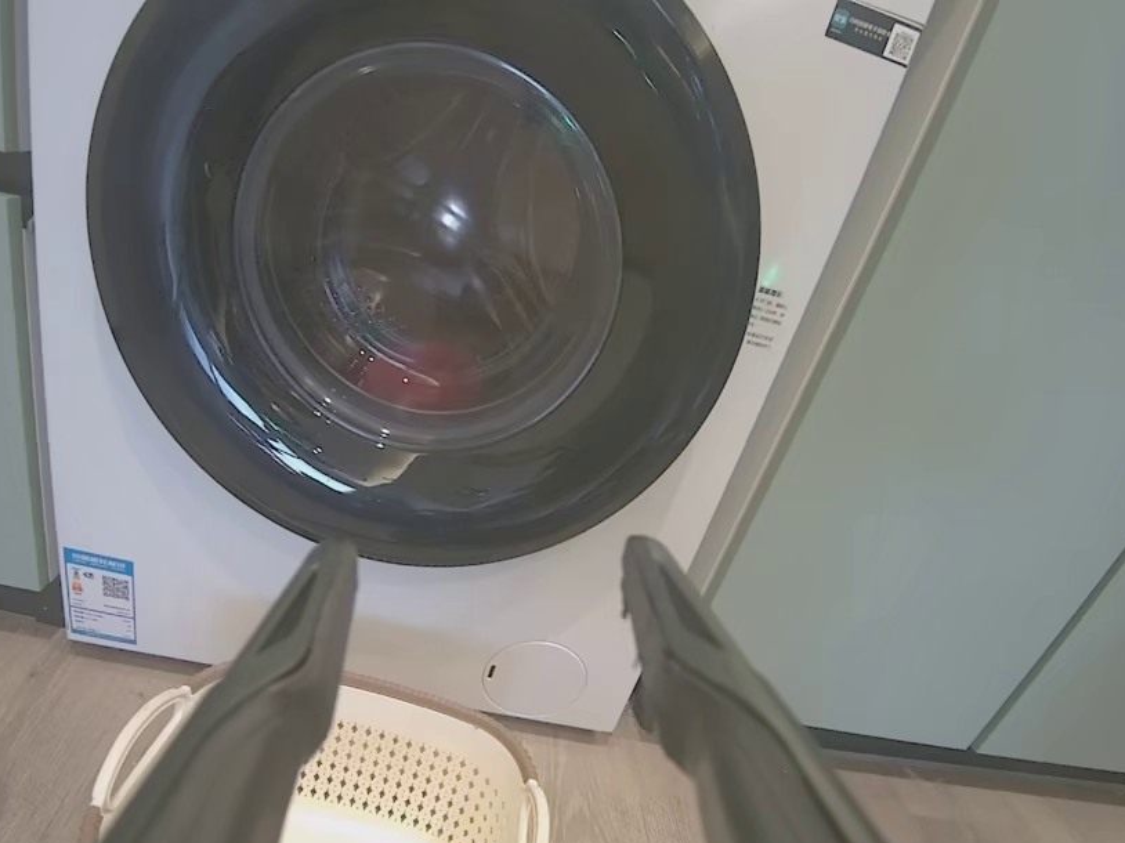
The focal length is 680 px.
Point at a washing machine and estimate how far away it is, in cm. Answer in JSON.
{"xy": [436, 225], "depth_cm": 53.3}
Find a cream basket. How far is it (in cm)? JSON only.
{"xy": [418, 817], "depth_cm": 62.2}
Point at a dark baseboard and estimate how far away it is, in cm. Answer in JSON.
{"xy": [11, 599], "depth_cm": 69.5}
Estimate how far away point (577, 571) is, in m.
0.665
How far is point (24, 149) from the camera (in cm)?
48.6
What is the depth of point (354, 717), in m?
0.602
